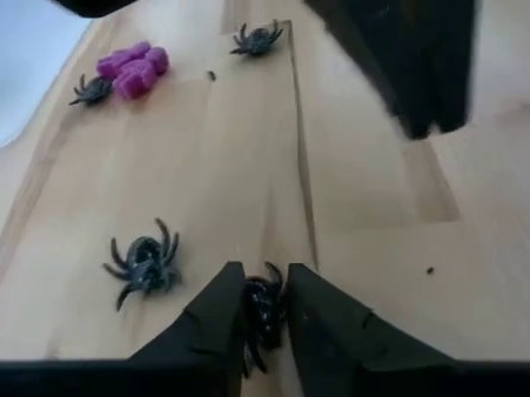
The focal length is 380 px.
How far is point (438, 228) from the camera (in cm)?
11.3
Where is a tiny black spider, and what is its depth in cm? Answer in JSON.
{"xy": [92, 92], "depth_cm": 21.4}
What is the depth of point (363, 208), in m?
0.12
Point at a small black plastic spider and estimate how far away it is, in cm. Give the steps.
Pixel: (254, 45)
Opposite edges: (235, 41), (277, 36)
Span in the image = sqrt((277 - 235)^2 + (41 - 36)^2) = 42 px
Real span: about 2.4 cm
Depth = focal length * real span / span in the image = 380 * 2.4 / 42 = 21.7 cm
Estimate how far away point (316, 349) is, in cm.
7.7
